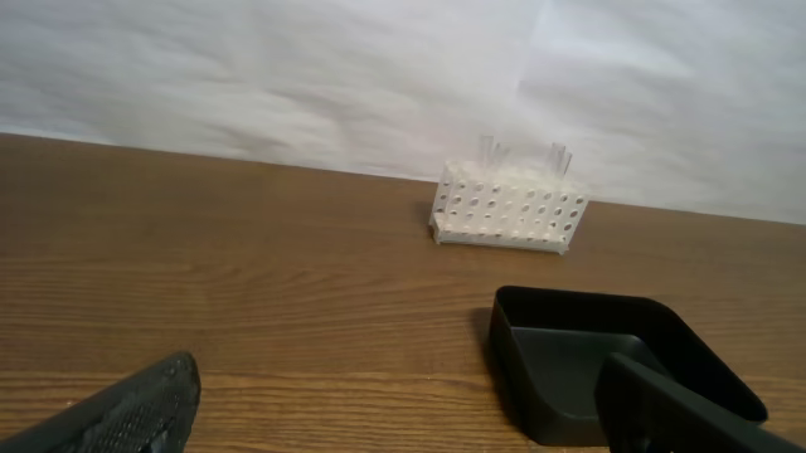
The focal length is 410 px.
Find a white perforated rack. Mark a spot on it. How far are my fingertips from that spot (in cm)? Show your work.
Where the fingertips would meet: pixel (395, 378), depth ≈ 9.6 cm
White perforated rack: pixel (513, 208), depth ≈ 49.1 cm
Ahead = object depth - fingertip depth = 49.1 - 9.6 = 39.5 cm
Right of the fingertips ≈ 14.3 cm
Down from the fingertips ≈ -5.9 cm
Distance = √(ahead² + right² + down²) = √(39.5² + 14.3² + (-5.9)²) = 42.4 cm
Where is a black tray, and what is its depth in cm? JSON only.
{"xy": [558, 329], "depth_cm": 40.8}
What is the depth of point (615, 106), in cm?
64.5
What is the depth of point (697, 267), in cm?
58.1
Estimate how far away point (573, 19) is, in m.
0.571
